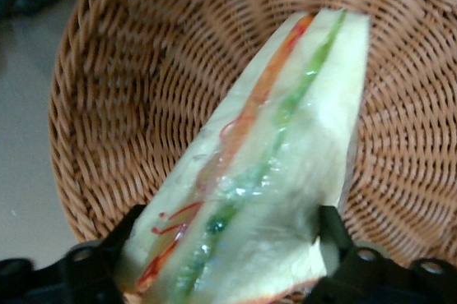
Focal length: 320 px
Looking at this wrist-camera photo, should the end effector go up or down to be pointed right at the sandwich at 258,172?
Go up.
Where does the sandwich at 258,172 sit laterally compared with the fingertips in centimetres?
For the sandwich at 258,172: 1.1 centimeters to the right.
